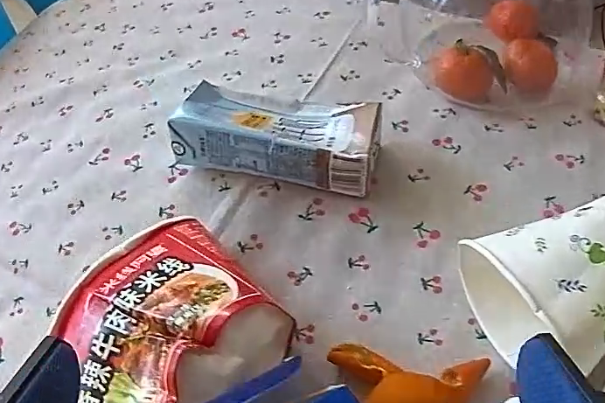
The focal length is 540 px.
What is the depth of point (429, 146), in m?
0.328
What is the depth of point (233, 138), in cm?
30.0
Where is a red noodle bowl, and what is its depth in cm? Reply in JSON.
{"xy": [142, 364], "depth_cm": 20.4}
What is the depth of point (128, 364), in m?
0.205
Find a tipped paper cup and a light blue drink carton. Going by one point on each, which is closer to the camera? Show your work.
Tipped paper cup: at (555, 276), depth ≈ 20.3 cm
Light blue drink carton: at (274, 138), depth ≈ 29.4 cm
Comparison: 20.3 < 29.4
Answer: tipped paper cup
